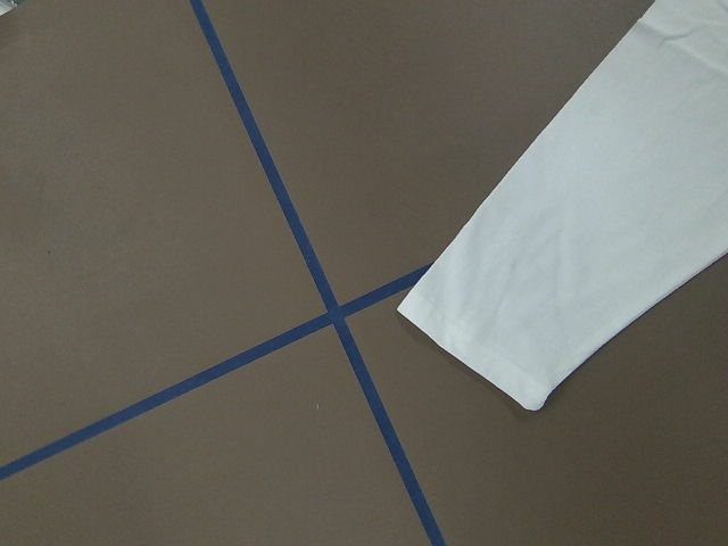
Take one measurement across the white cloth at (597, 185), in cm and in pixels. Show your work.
True size: about 15.5 cm
Edges: (539, 135), (698, 271)
Size in pixels = sqrt((698 - 539)^2 + (271 - 135)^2) = 209 px
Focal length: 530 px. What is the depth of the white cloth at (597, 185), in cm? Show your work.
Distance = focal length * true size / size in pixels = 530 * 15.5 / 209 = 39.3 cm
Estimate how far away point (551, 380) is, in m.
0.39
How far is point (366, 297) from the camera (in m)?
0.42
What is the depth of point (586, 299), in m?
0.40
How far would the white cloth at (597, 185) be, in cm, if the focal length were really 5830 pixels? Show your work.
Distance = focal length * true size / size in pixels = 5830 * 15.5 / 209 = 432.4 cm
